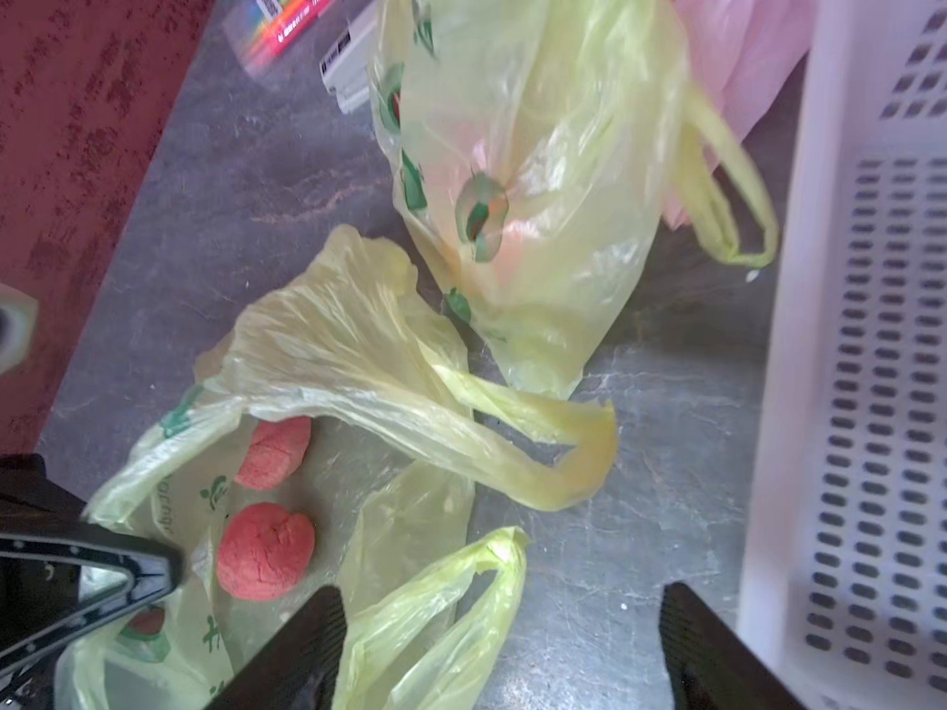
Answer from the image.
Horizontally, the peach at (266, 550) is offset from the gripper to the left.
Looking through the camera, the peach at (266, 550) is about 28.3 cm away.
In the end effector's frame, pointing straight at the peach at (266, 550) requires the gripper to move down.
